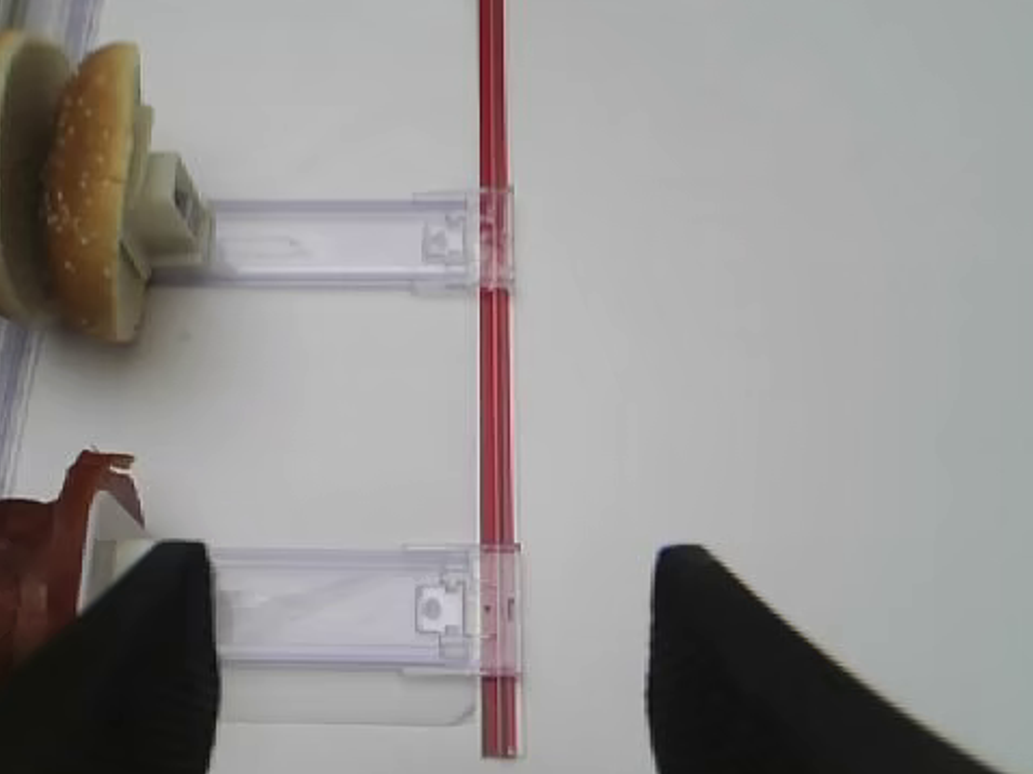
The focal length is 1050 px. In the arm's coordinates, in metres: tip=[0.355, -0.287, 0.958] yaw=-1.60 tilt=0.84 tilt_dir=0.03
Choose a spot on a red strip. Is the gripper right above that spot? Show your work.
Red strip: at (498, 407)
Going straight down, the gripper lands at: (468, 769)
Gap right in the picture ≈ 0.012 m
Gap up in the picture ≈ 0.110 m
Picture right, in the arm's axes = (cos(yaw), sin(yaw)) = (cos(-1.60), sin(-1.60)) = (-0.029, -1.000)
Picture up, in the arm's axes = (-sin(yaw), cos(yaw)) = (1.000, -0.029)
Move = gap right × picture right + gap up × picture up = 0.012 × (-0.029, -1.000) + 0.110 × (1.000, -0.029) = (0.110, -0.015) m
New position = tip + move = (0.355, -0.287) + (0.110, -0.015) = (0.465, -0.302) m
Distance to move = √(0.110² + (-0.015)²) = 0.111 m
Lined up (within 0.02 m)? 0.111 ≥ 0.02, so no
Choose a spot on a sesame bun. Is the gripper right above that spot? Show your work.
Sesame bun: at (3, 89)
Going straight down, the gripper lands at: (468, 769)
Gap right in the picture ≈ -0.124 m
Gap up in the picture ≈ 0.166 m
Picture right, in the arm's axes = (cos(yaw), sin(yaw)) = (cos(-1.60), sin(-1.60)) = (-0.029, -1.000)
Picture up, in the arm's axes = (-sin(yaw), cos(yaw)) = (1.000, -0.029)
Move = gap right × picture right + gap up × picture up = -0.124 × (-0.029, -1.000) + 0.166 × (1.000, -0.029) = (0.170, 0.119) m
New position = tip + move = (0.355, -0.287) + (0.170, 0.119) = (0.525, -0.168) m
Distance to move = √(0.170² + 0.119²) = 0.208 m
Lined up (within 0.02 m)? 0.208 ≥ 0.02, so no
